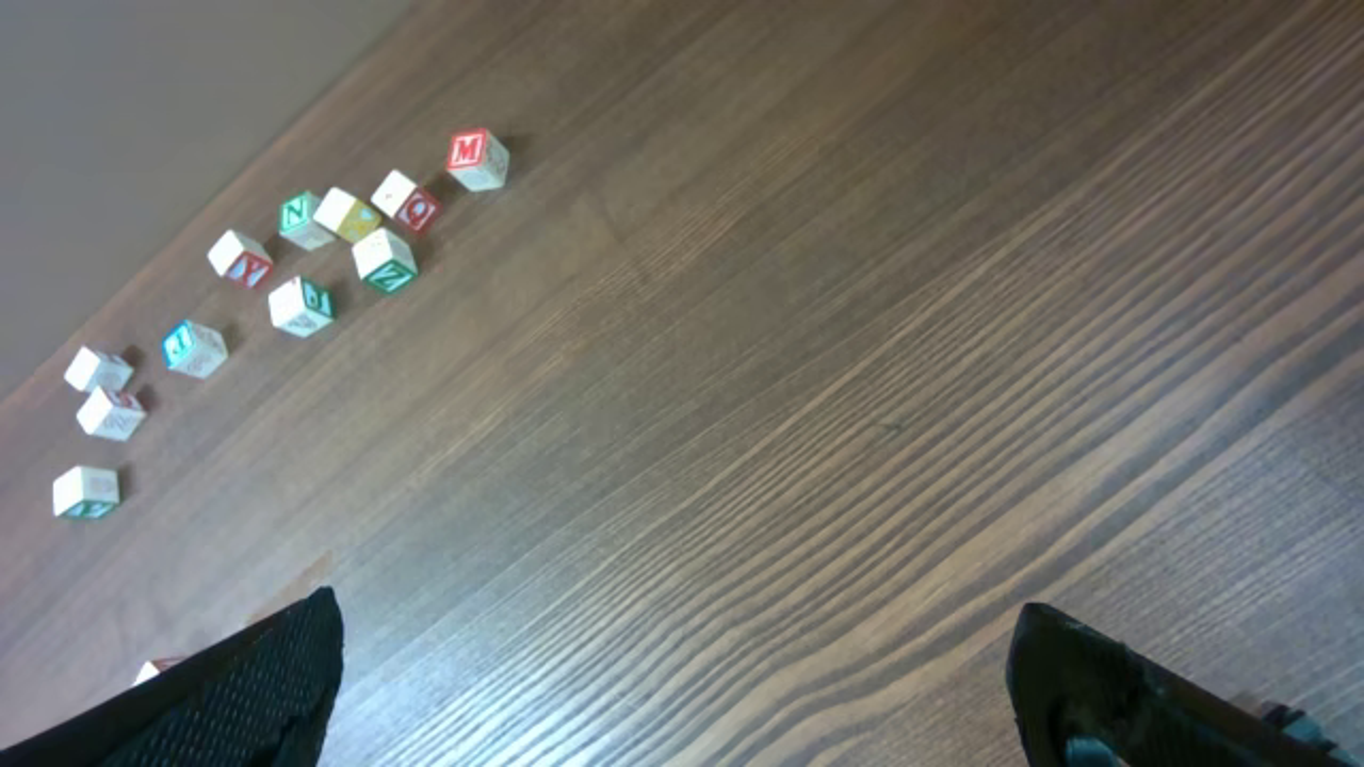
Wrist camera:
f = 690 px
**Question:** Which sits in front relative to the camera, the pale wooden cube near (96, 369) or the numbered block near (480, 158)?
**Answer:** The numbered block

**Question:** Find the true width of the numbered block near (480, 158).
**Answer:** Around 0.041 m

